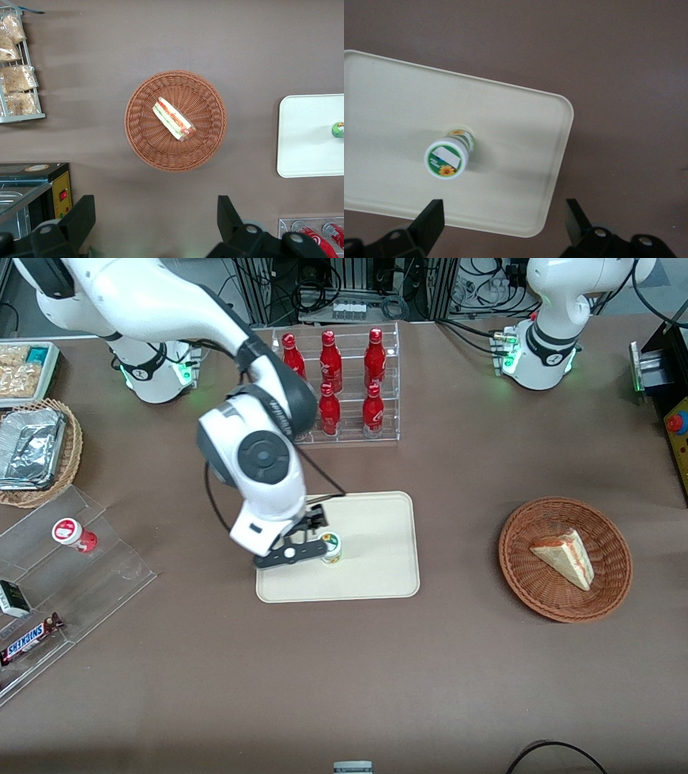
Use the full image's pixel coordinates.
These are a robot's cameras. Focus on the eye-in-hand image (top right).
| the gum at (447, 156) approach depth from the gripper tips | 11 cm |
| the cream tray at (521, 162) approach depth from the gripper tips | 21 cm |
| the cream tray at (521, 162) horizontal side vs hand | Right |
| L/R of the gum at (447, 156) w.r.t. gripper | Left |
